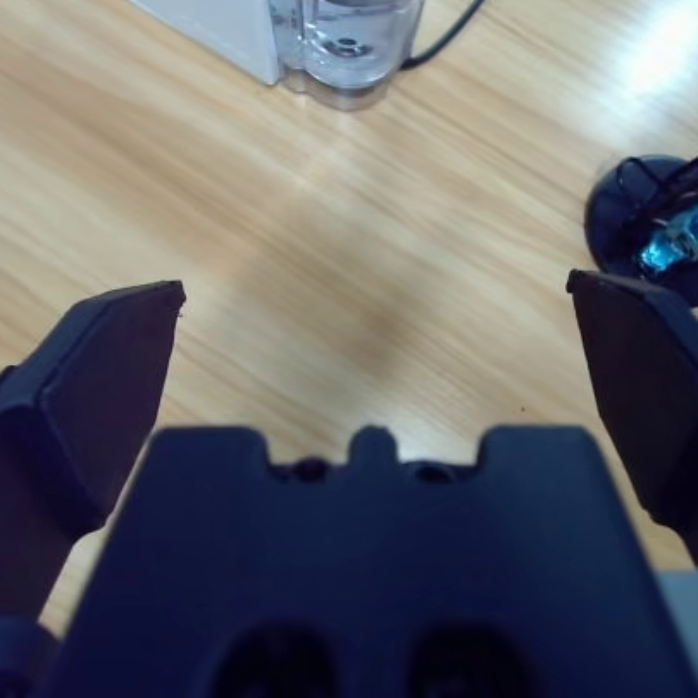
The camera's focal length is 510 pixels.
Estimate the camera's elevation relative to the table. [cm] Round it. 32
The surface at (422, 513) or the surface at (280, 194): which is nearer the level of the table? surface at (280, 194)
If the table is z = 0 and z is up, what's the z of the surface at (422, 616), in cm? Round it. 28
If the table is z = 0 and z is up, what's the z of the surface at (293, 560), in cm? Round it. 27
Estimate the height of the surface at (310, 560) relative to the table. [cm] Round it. 27
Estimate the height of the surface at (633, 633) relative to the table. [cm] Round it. 28
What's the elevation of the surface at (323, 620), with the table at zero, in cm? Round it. 28
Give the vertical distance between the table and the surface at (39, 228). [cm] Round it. 0
